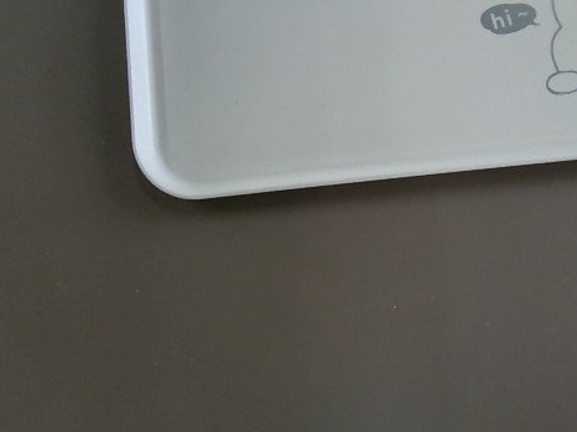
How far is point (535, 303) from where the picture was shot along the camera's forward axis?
0.279 meters

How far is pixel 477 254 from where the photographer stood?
285 millimetres

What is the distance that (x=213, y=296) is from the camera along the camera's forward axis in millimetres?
309

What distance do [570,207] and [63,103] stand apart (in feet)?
0.916

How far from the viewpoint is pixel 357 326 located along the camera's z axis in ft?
0.966

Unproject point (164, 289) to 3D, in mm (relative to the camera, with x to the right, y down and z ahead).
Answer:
(-66, 39, 314)

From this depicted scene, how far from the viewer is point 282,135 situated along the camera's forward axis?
0.305m

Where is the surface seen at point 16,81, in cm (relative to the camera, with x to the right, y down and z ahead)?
(-15.5, -7.7, 33.7)

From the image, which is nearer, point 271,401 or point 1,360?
point 271,401

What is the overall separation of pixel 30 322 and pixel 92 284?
0.041 meters

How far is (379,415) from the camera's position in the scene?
0.951 ft

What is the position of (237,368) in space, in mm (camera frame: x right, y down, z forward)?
(-26, 79, 304)

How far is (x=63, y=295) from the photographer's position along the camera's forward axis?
1.063 feet

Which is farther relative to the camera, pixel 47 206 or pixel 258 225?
pixel 47 206

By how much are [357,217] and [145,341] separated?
0.428 feet

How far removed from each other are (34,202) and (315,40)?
0.591 feet

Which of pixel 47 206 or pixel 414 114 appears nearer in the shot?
pixel 414 114

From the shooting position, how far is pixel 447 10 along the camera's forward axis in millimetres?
294

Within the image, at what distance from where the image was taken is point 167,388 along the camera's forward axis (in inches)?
12.22

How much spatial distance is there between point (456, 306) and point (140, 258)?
0.554 ft

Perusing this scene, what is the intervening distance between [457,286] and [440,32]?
0.133 meters
